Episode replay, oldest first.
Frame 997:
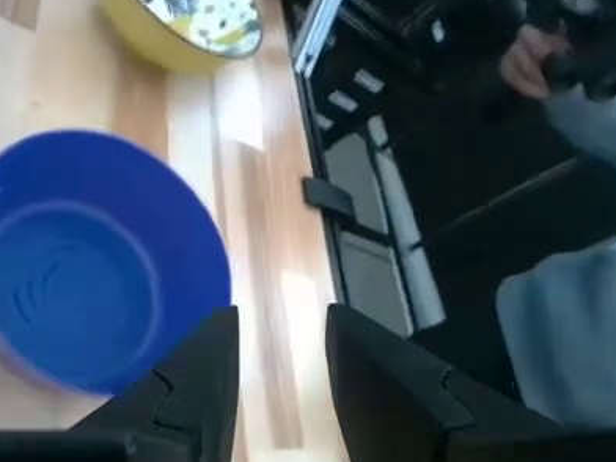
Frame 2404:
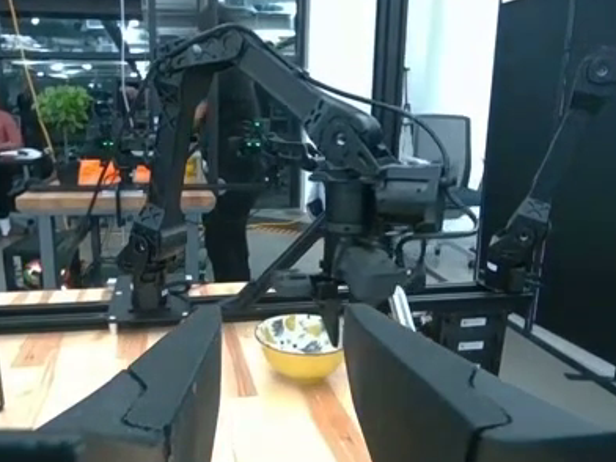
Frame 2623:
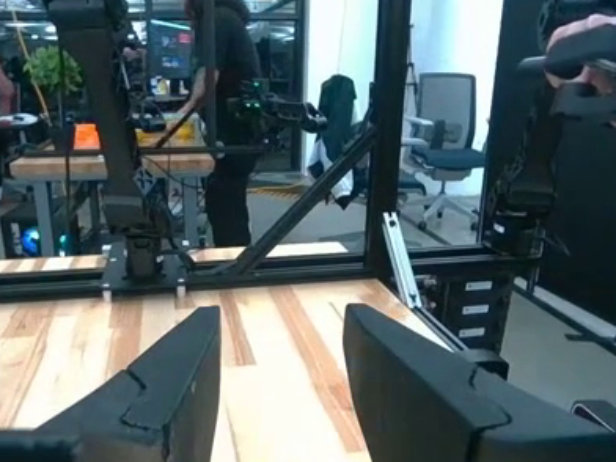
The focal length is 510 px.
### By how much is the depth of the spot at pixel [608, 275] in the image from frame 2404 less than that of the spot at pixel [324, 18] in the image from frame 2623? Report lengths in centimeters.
188 cm

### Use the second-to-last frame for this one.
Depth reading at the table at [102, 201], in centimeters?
202 cm

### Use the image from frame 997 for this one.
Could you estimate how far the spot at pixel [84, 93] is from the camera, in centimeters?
30 cm

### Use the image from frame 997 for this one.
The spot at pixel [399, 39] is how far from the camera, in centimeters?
70 cm

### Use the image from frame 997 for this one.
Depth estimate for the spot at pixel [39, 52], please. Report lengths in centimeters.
29 cm

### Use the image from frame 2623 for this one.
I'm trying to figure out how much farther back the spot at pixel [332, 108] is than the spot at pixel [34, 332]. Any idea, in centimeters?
208 cm

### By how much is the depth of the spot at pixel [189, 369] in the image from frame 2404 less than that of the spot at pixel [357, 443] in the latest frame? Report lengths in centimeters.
39 cm

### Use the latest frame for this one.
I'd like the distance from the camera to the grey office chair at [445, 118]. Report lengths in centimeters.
371 cm

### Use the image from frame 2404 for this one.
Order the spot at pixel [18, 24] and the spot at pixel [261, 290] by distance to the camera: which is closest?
The spot at pixel [261, 290]

